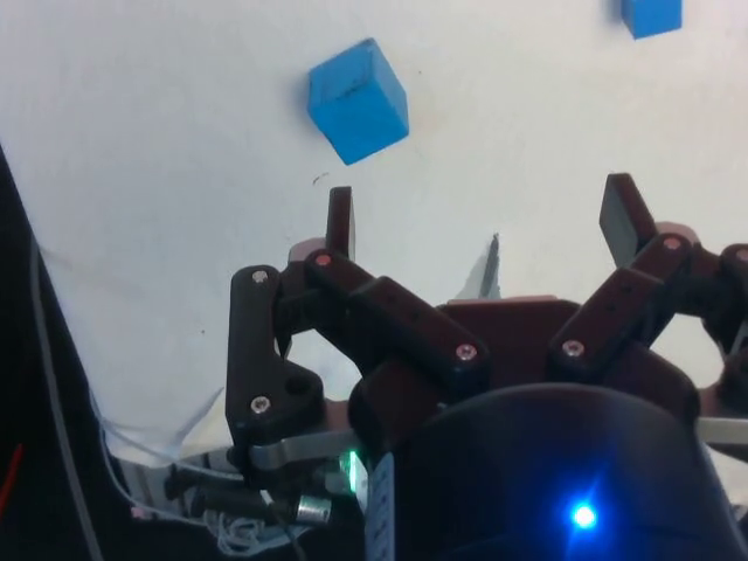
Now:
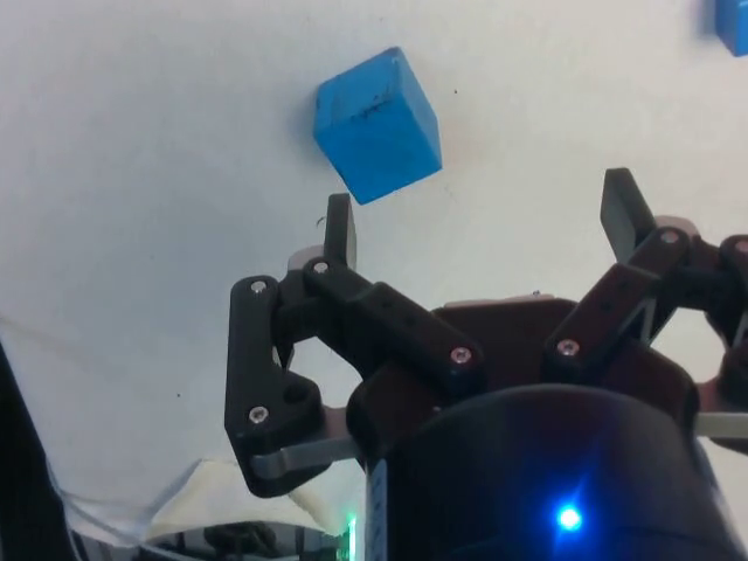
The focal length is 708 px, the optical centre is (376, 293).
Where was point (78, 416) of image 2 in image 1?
[119, 351]
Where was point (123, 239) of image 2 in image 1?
[155, 199]
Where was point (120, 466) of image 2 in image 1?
[154, 395]
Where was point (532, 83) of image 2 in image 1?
[480, 63]
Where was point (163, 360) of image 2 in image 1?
[189, 301]
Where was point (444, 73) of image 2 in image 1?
[410, 57]
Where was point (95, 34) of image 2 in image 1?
[133, 35]
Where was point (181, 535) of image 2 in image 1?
[206, 456]
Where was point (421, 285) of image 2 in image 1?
[400, 231]
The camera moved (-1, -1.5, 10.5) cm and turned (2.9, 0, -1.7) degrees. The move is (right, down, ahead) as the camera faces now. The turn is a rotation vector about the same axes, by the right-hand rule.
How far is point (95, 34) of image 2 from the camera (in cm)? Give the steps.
Same point in image 1: (133, 35)
Lens distortion: small
With the camera's turn undone = (133, 35) rotated by (-2.9, 0, 1.7) degrees = (144, 68)
Disparity in x = 144 - 95 = 49 px
Pixels from centre = 144 - 376 = -232 px
Depth = (focal length * move right - pixels from centre * move ahead) / disparity = (708 * (-1) - (-232) * 10.5) / 49 = (-708 - (-2436)) / 49 = 1728 / 49 = 35.3 cm
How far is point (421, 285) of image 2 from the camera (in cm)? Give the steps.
Same point in image 1: (400, 231)
Lens distortion: small
With the camera's turn undone = (400, 231) rotated by (-2.9, 0, 1.7) degrees = (401, 268)
Disparity in x = 401 - 421 = -20 px
Pixels from centre = 401 - 376 = 25 px
Depth = (focal length * move right - pixels from centre * move ahead) / disparity = (708 * (-1) - 25 * 10.5) / (-20) = (-708 - 262.5) / (-20) = -970.5 / (-20) = 48.5 cm
